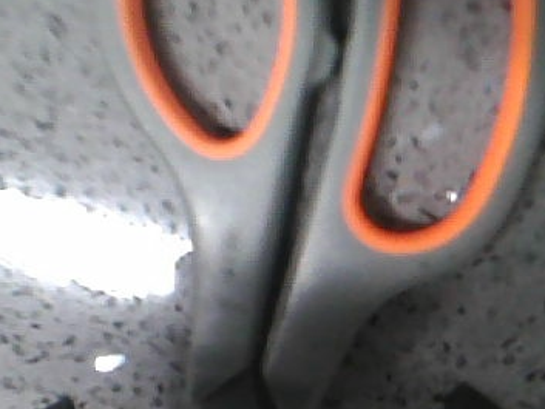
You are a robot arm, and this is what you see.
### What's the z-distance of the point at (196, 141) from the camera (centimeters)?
13.0 centimeters

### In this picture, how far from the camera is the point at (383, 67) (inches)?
4.8 inches

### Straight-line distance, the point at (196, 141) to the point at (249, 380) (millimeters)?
43 millimeters

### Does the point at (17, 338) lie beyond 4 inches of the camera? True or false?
true

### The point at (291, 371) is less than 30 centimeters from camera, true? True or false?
true

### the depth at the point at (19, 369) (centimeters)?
14.2 centimeters

